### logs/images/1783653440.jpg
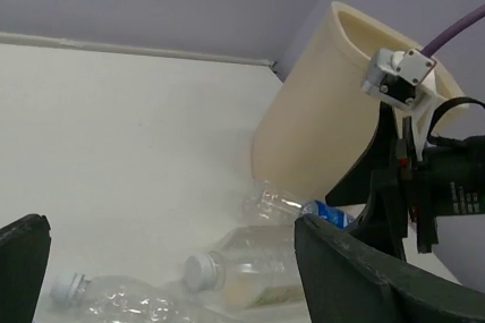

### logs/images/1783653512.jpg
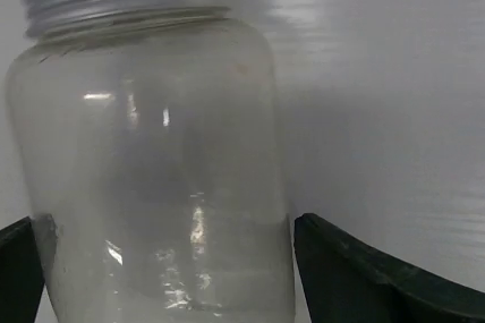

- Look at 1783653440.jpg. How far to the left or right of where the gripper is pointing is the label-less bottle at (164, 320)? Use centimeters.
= 2.0 left
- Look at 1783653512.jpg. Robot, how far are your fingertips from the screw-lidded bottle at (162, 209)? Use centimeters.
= 2.3
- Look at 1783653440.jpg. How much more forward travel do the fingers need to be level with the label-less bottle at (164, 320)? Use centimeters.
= 9.3
